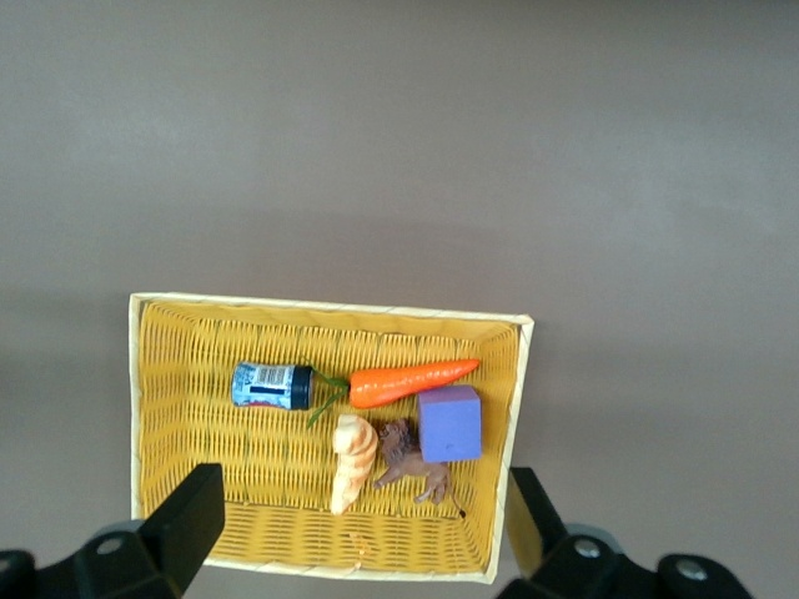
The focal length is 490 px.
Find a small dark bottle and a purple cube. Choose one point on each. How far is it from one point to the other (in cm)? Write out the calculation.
Small dark bottle: at (272, 386), depth ≈ 49.0 cm
Purple cube: at (450, 426), depth ≈ 48.6 cm
Difference in the image plane ≈ 18.4 cm
Depth difference = 49.0 - 48.6 = 0.4 cm
Distance = √(difference in the image plane² + depth difference²) = √(18.4² + 0.4²) = 18.4 cm
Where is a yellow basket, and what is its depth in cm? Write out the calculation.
Position in the image: (141, 412)
Opposite edges: (133, 428), (509, 451)
Apparent size = √((509 - 133)² + (451 - 428)²) = 377 px
Real size ≈ 38.0 cm
Depth = focal length × real size / apparent size = 490 × 38.0 / 377 = 49.4 cm
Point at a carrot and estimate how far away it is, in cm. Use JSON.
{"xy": [406, 382], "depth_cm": 51.0}
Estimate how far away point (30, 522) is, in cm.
55.3
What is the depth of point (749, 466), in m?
0.56
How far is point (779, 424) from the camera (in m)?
0.56
